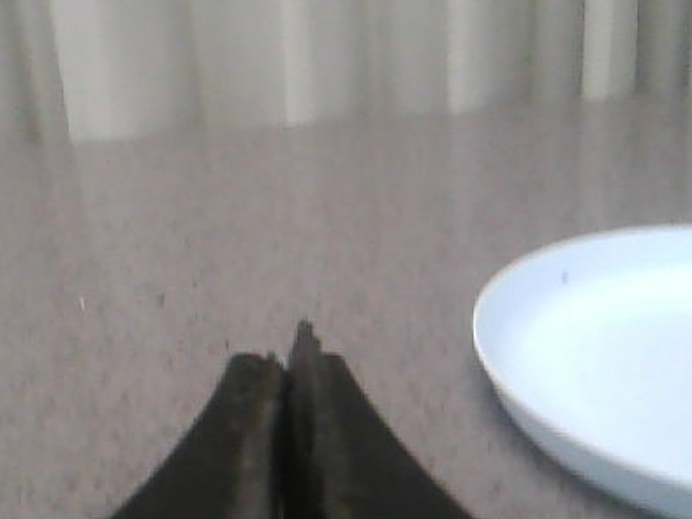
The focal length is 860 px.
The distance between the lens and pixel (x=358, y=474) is nine centimetres.
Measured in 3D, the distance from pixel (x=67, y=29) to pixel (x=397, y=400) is forty-nine centimetres.
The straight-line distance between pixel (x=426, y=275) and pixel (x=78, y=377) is seventeen centimetres.
